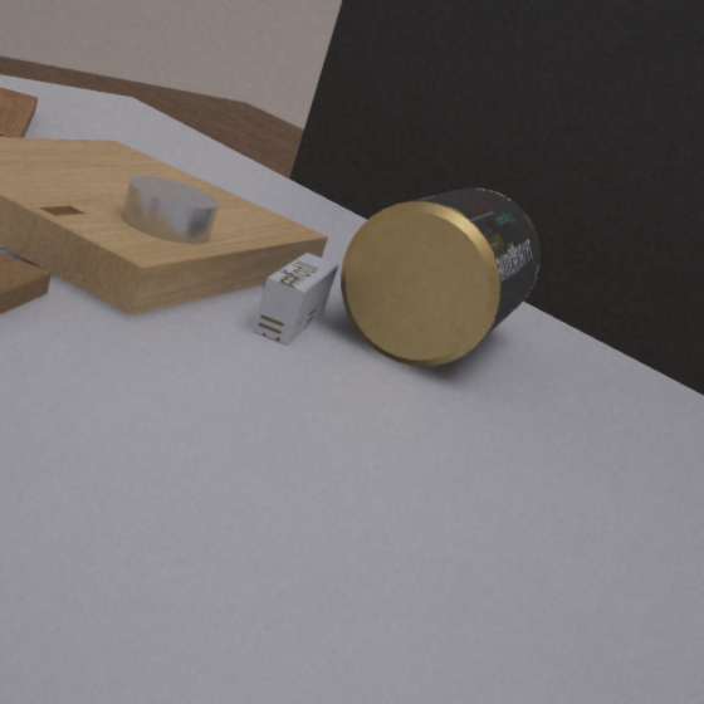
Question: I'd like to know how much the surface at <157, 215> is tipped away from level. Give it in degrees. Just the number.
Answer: 90

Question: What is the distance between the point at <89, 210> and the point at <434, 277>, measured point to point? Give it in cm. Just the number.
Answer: 15.5

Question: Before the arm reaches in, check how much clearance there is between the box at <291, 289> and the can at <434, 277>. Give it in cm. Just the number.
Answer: 0.6

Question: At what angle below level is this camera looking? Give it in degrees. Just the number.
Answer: 20

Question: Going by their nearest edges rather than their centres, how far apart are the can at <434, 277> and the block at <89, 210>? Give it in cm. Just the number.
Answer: 3.8

